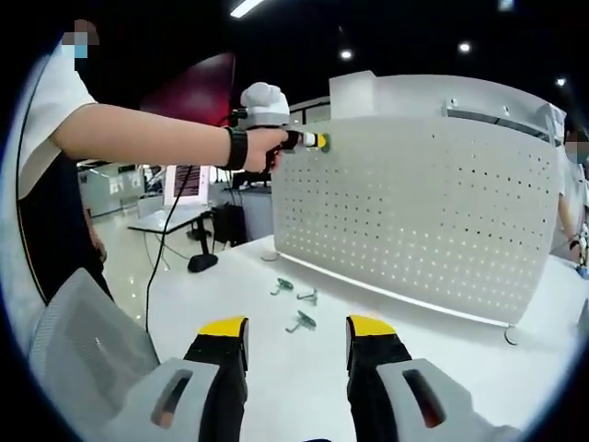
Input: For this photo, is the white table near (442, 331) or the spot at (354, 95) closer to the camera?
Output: white table near (442, 331)
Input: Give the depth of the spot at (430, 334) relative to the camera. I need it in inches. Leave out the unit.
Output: 9.8
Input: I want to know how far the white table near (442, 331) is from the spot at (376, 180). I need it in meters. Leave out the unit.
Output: 0.323
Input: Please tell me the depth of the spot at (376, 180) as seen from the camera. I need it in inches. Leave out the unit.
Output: 13.7
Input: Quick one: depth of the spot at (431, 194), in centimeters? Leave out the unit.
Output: 28.2
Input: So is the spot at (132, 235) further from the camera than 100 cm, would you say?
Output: Yes
